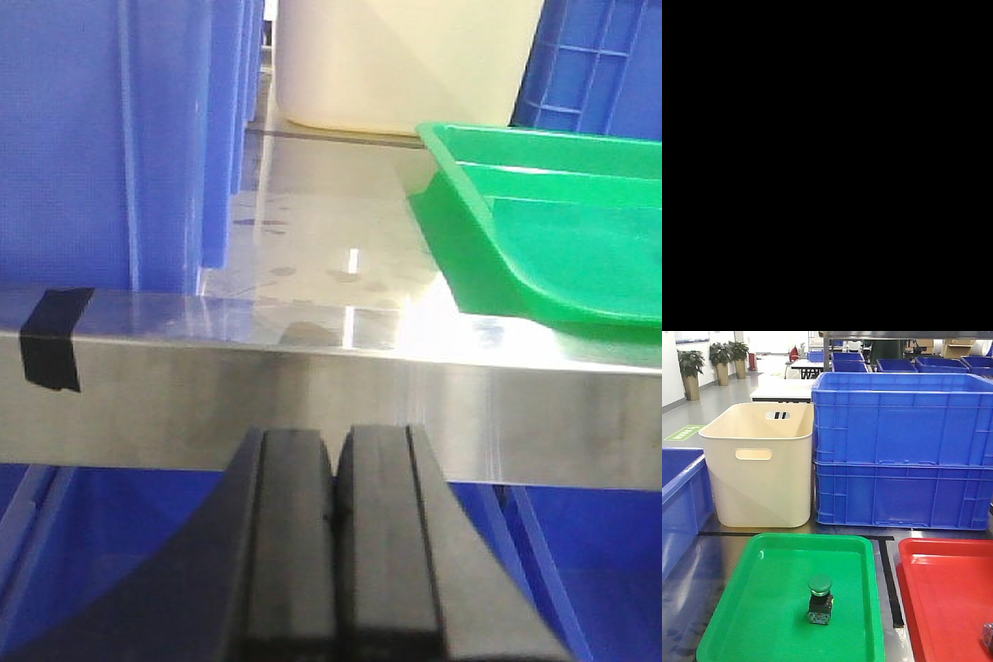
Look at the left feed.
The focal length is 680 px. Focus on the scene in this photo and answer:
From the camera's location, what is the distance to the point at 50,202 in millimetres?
254

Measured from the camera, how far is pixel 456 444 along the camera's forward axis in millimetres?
262

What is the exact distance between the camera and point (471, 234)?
0.360m

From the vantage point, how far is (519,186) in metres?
0.529

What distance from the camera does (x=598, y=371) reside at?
25.2cm

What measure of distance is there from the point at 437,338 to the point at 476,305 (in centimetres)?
6.8

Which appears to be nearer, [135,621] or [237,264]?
[135,621]

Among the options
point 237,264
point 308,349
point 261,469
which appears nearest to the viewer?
point 261,469

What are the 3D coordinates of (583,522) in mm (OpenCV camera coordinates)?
(331, 250, 907)

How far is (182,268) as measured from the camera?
0.274m

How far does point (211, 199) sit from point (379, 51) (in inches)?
13.93

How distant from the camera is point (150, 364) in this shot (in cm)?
23.9

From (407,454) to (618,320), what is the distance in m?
0.199

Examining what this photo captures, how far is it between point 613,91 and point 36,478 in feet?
2.165

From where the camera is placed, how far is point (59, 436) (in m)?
0.250

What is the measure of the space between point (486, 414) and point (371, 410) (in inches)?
1.71

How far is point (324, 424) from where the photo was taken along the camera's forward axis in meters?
0.253

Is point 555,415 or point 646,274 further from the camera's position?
point 646,274

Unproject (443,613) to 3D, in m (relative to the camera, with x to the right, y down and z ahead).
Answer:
(0.012, 0.029, 0.072)

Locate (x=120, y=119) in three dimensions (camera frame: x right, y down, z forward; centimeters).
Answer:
(-7.5, -7.6, 24.1)

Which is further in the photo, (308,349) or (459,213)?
(459,213)

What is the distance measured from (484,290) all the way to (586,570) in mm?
744

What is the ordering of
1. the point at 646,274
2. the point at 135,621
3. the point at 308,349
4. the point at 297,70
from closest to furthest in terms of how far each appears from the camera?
1. the point at 135,621
2. the point at 308,349
3. the point at 646,274
4. the point at 297,70
